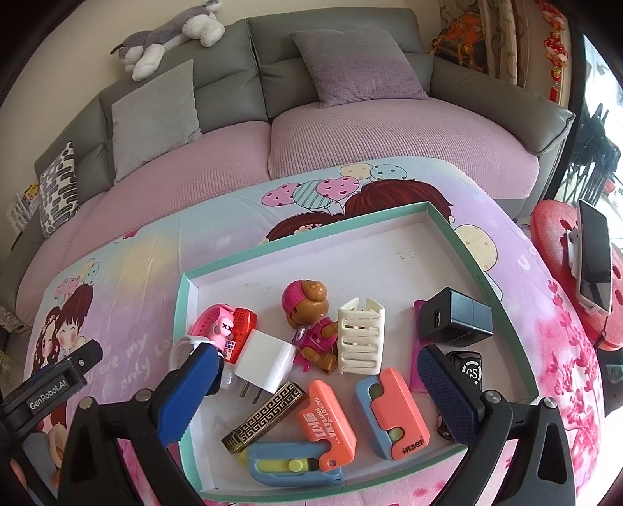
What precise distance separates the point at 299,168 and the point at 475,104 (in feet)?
2.417

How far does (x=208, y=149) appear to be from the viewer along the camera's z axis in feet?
1.873

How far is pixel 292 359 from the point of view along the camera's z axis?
0.183 meters

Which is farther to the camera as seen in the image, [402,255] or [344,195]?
[344,195]

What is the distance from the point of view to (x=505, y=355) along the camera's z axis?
0.156 meters

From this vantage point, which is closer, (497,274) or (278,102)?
(497,274)

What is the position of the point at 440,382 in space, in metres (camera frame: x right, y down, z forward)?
(0.051, 0.044, 0.080)

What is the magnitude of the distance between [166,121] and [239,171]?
0.494 metres

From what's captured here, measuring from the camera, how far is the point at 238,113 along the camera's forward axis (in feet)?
2.382

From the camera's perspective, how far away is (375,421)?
0.469 ft

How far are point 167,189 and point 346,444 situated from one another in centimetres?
59.3

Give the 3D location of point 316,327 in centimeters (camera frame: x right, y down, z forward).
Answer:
(0.0, 4.1, 18.4)

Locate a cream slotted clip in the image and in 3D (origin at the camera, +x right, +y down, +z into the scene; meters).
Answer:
[361,336], at (0.030, 0.041, 0.156)

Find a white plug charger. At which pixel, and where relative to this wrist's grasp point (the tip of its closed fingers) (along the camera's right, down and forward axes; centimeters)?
(264, 364), offset (-4.0, 3.2, 4.4)

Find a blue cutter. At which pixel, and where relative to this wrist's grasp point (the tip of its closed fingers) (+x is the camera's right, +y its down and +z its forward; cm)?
(288, 464), offset (-2.1, 10.3, 0.5)

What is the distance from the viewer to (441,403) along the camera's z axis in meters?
0.077

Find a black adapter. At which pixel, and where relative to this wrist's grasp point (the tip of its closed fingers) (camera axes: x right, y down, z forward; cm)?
[453, 321], offset (9.2, -0.5, 1.2)

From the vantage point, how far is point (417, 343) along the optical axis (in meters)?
0.178

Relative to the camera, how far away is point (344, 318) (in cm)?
15.6

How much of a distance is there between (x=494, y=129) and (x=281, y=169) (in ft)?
2.105

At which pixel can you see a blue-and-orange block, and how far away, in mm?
(391, 413), 142 mm

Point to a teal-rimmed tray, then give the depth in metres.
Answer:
[428, 250], 0.239 metres

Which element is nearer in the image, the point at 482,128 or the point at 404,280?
the point at 404,280
